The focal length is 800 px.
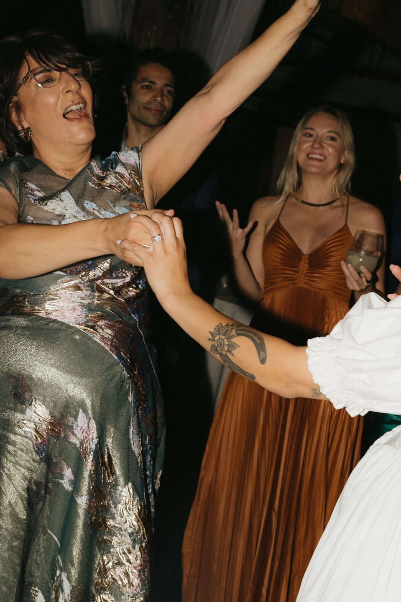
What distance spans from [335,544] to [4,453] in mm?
723

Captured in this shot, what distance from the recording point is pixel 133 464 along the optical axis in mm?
1724

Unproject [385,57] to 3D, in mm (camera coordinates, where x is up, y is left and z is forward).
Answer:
(3249, -2469, 10384)

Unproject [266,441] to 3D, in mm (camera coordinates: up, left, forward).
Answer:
(-507, -238, 2895)

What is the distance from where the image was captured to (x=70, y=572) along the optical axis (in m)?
1.69

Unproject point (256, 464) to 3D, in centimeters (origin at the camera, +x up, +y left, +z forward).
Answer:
(-59, -20, 290)

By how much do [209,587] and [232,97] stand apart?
1929mm

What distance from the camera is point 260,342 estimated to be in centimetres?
141

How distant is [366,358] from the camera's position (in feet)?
4.22

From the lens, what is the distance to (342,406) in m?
1.31

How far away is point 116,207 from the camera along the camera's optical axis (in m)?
1.79

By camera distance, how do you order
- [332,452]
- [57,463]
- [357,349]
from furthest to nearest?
[332,452] → [57,463] → [357,349]

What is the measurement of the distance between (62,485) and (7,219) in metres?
0.58

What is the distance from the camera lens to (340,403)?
133 cm

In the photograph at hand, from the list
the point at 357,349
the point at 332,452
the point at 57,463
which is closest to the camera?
the point at 357,349

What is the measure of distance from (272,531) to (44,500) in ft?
4.57

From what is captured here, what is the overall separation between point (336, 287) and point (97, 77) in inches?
52.2

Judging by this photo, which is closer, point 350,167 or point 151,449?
point 151,449

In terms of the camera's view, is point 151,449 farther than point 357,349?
Yes

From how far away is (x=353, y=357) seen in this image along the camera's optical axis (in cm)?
130

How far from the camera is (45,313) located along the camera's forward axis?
1731 mm

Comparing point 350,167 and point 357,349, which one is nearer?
point 357,349

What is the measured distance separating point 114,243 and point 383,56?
31.2 feet
